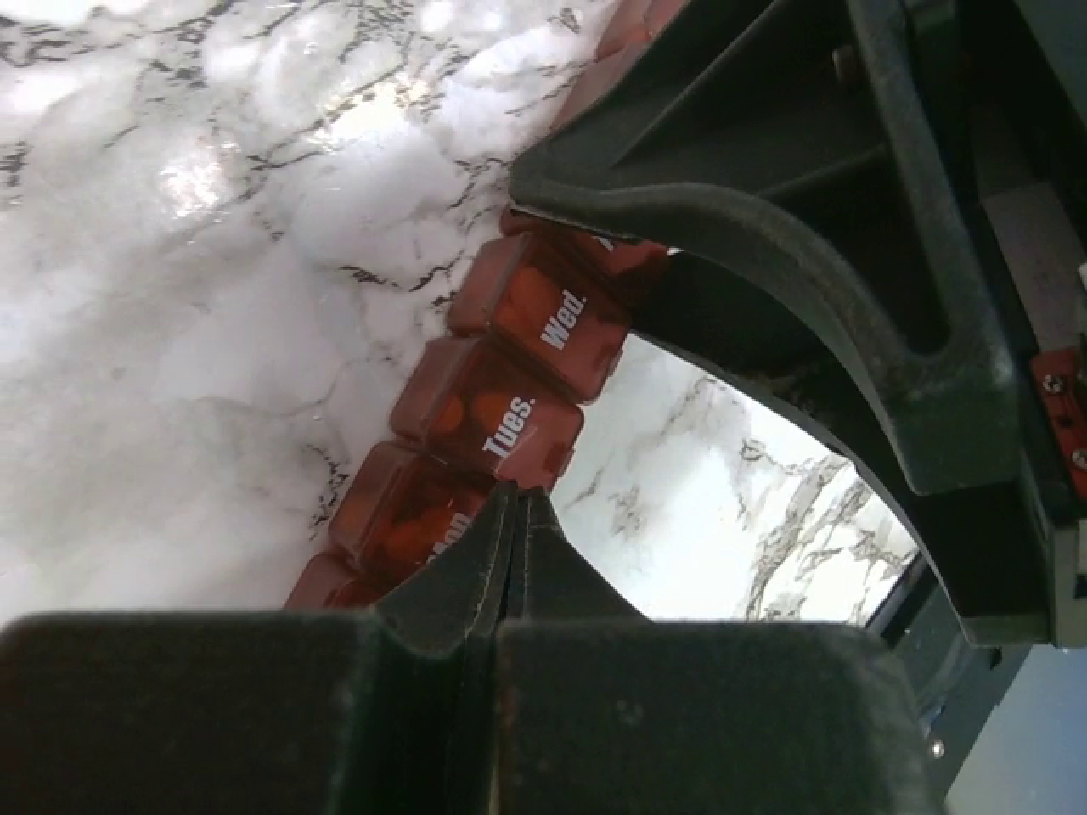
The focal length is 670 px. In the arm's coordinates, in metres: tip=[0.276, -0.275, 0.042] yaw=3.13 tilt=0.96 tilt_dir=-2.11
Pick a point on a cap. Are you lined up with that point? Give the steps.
Cap: pixel (473, 403)
Where the gripper would land if lowered straight down: (459, 480)
Gap right in the image ≈ -0.009 m (measured in the arm's xy plane; from this camera angle, the point appears right of the landing spot)
Gap up in the image ≈ 0.022 m
Image right, in the arm's axes = (cos(yaw), sin(yaw)) = (cos(3.13), sin(3.13)) = (-1.000, 0.012)
Image up, in the arm's axes = (-sin(yaw), cos(yaw)) = (-0.012, -1.000)
Move = gap right × image right + gap up × image up = -0.009 × (-1.000, 0.012) + 0.022 × (-0.012, -1.000) = (0.009, -0.022) m
New position = tip + move = (0.276, -0.275) + (0.009, -0.022) = (0.285, -0.297) m
Length of the move = √(0.009² + (-0.022)²) = 0.024 m
Lined up (within 0.02 m)? 0.024 ≥ 0.02, so no
